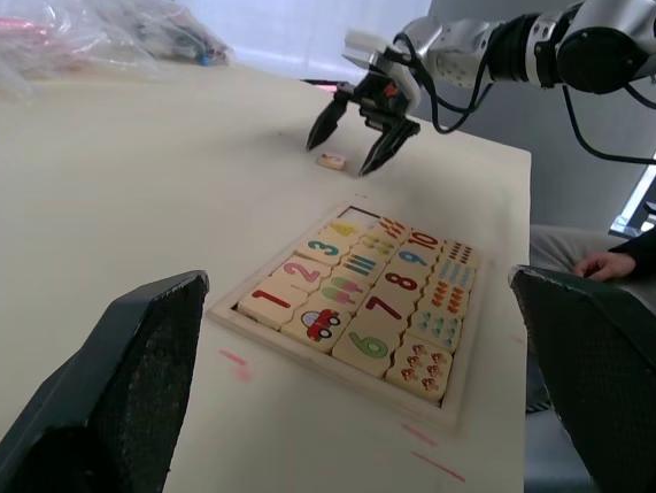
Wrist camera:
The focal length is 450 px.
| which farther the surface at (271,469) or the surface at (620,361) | the surface at (271,469) |
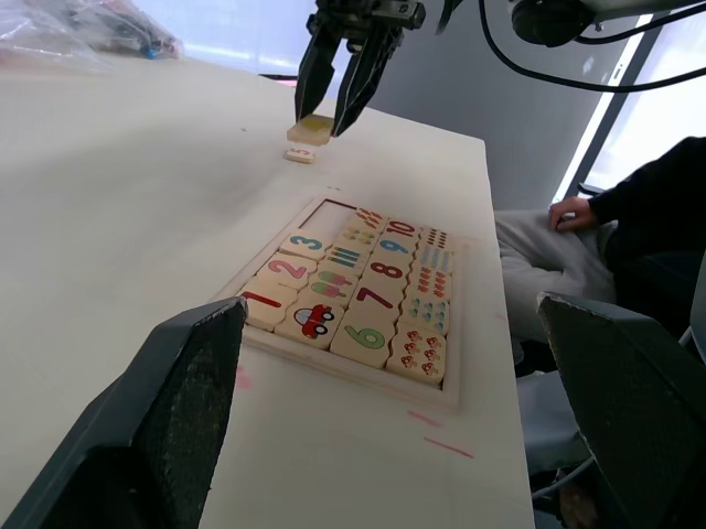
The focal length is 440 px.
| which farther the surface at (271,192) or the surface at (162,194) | the surface at (271,192) |
